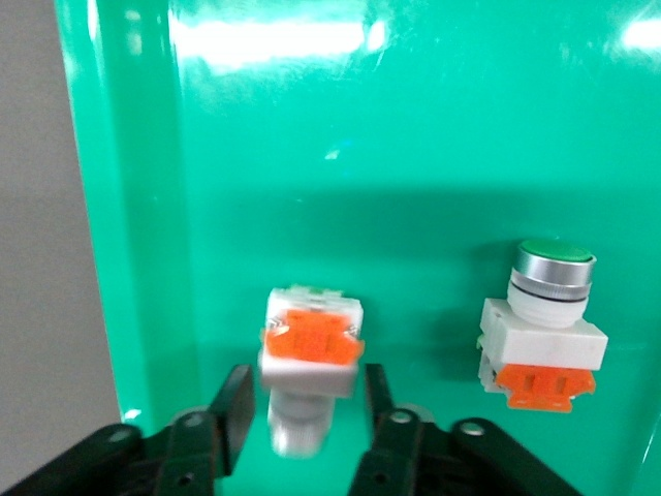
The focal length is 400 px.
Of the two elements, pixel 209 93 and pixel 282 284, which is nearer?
pixel 209 93

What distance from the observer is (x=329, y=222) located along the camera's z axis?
0.543ft

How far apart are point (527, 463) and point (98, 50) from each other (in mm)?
171

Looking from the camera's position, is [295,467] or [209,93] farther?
[295,467]

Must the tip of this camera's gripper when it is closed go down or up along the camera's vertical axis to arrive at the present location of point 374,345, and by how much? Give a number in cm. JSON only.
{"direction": "up", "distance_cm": 2.0}

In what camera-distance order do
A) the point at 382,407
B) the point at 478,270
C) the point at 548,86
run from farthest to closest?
the point at 478,270 → the point at 548,86 → the point at 382,407

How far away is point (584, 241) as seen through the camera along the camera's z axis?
0.531 feet

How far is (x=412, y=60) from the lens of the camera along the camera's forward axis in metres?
0.146

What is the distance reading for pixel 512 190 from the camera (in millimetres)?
157

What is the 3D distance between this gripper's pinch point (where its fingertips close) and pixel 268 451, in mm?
60

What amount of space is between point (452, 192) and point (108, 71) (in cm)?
13.0

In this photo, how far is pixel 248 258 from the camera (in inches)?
6.78

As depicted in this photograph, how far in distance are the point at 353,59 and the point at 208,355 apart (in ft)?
0.469

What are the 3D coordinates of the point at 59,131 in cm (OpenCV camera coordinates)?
(-11.3, -5.0, 16.4)

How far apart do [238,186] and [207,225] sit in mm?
22

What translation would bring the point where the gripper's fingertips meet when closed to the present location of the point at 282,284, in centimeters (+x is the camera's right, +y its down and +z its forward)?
(-1.2, -4.8, 1.1)

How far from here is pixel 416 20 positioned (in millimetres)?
142

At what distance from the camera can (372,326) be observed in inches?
7.03

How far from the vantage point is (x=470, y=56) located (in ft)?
0.472

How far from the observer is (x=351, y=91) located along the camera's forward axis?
0.492 ft

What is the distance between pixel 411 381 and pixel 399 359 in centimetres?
1.4

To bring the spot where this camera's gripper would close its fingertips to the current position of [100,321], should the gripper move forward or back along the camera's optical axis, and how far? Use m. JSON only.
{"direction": "forward", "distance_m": 0.025}

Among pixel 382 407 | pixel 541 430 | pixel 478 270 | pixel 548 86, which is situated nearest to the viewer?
pixel 382 407

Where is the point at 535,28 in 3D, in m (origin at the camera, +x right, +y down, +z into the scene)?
(0.071, -0.079, 0.140)

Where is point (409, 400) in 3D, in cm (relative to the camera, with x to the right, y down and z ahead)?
(3.6, 7.0, 18.9)

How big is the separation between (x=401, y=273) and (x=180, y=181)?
9.9 cm

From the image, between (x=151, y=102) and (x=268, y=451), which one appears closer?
(x=151, y=102)
